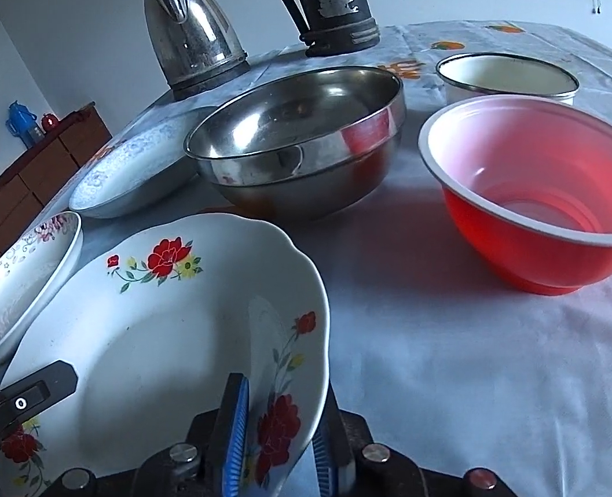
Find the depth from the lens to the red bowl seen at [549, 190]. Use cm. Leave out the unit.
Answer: 15.9
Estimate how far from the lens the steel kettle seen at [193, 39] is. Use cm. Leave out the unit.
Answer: 53.2
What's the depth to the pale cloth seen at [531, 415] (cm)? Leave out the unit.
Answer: 9.4
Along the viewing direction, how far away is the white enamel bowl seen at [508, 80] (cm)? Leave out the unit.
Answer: 23.1
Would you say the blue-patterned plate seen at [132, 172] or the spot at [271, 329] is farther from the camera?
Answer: blue-patterned plate seen at [132, 172]
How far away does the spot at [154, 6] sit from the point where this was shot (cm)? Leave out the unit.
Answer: 48.2
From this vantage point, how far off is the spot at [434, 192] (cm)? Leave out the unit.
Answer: 19.2
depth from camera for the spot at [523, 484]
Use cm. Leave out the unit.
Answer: 7.8
